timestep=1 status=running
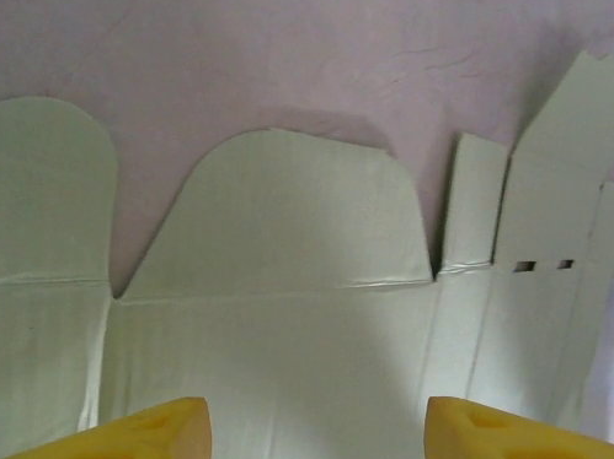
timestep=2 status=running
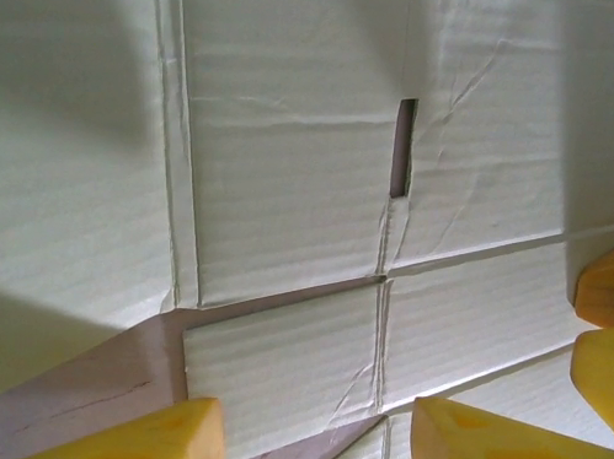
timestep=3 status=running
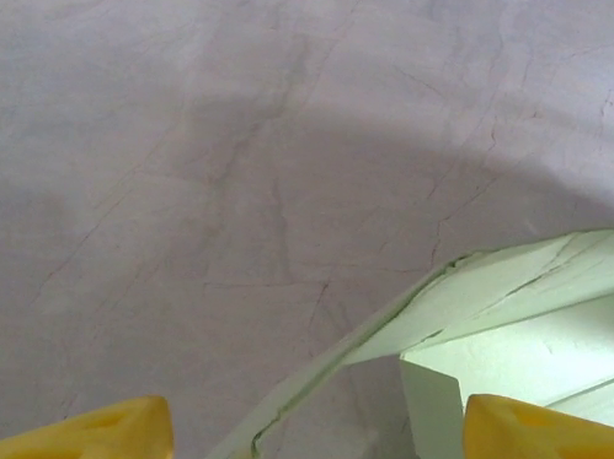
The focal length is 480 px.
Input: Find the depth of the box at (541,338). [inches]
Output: 8.2
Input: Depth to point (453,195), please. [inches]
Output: 11.4
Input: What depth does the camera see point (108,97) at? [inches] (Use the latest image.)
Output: 11.0
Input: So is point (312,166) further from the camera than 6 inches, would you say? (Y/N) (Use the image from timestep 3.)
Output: Y
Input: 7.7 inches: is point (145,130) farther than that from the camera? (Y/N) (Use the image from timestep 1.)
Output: N
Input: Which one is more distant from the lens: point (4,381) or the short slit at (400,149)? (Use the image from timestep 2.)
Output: short slit at (400,149)
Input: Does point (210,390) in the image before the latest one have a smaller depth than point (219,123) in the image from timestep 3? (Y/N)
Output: Y
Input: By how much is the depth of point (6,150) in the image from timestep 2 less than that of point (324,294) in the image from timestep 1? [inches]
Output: 2.5
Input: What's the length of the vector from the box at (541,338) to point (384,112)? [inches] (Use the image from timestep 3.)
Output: 6.9
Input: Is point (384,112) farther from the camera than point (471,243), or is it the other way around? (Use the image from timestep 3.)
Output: point (384,112)
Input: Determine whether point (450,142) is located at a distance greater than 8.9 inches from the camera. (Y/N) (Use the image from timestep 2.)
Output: N
